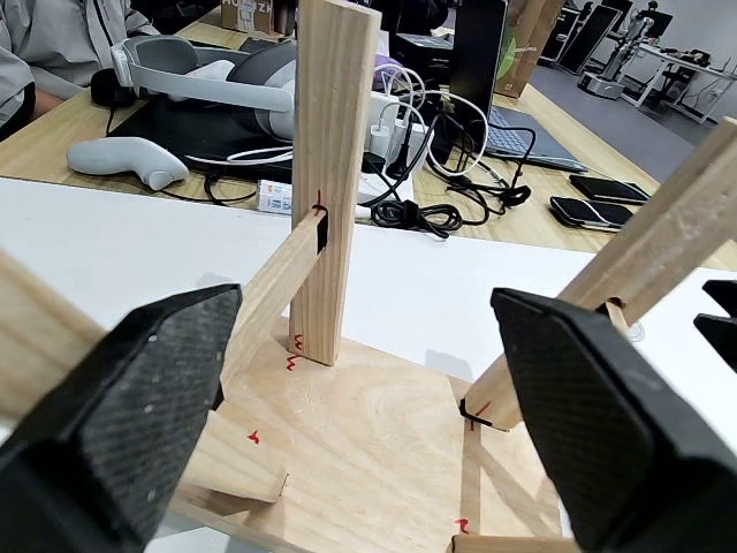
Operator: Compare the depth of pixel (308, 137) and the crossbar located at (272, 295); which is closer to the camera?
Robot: The crossbar located at (272, 295).
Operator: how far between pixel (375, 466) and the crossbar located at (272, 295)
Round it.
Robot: 14 centimeters.
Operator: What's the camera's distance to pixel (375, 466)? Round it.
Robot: 21 centimeters.
